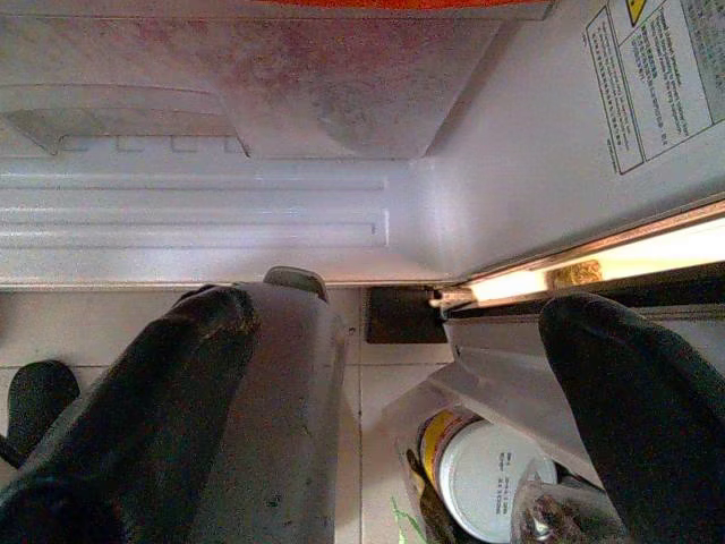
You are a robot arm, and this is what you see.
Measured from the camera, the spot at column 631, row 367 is 0.074 m away.
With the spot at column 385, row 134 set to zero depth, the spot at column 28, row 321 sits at 0.117 m.
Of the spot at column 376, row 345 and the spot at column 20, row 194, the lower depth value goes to the spot at column 20, row 194.
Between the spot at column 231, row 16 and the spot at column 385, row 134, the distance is 0.159 m.
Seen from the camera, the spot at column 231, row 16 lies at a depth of 0.244 m.
